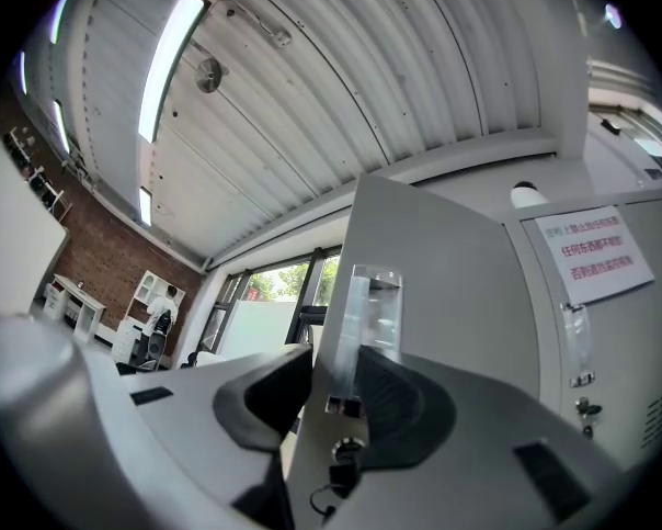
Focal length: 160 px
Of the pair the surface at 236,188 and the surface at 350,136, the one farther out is the surface at 236,188.
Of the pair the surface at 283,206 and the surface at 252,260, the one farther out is the surface at 252,260.
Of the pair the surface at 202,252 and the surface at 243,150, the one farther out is the surface at 202,252.
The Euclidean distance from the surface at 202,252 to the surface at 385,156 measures 4.24 m.
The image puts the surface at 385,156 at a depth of 1.08 m.
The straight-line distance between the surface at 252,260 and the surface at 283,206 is 1.11 m.
